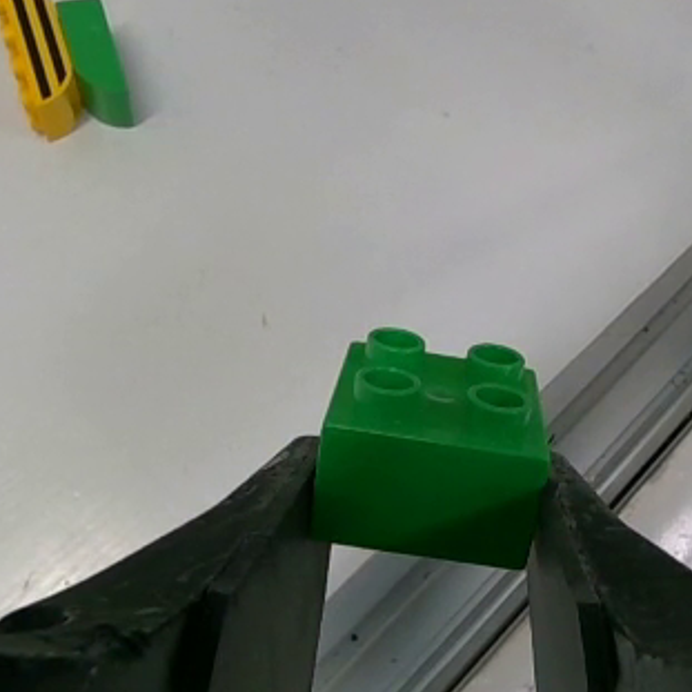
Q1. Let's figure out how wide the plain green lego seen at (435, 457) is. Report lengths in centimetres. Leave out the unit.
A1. 3.1

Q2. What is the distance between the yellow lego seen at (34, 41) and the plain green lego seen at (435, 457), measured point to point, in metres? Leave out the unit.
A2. 0.336

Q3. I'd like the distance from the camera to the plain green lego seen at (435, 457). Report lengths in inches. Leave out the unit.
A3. 4.7

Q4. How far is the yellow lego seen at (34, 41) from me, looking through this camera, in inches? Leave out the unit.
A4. 14.4

